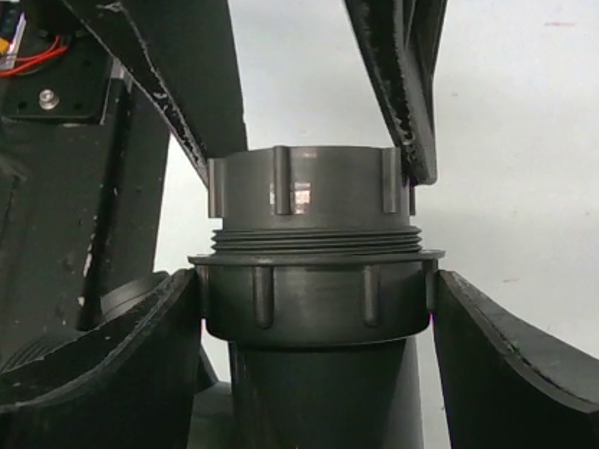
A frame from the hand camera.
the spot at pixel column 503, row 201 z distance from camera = 39.8 centimeters
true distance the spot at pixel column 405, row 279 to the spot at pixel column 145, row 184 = 31.0 centimeters
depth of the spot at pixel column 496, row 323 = 10.3 centimeters
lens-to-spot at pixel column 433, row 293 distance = 14.1 centimeters
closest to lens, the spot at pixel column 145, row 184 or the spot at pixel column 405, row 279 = the spot at pixel column 405, row 279
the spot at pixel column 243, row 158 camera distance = 13.9 centimeters
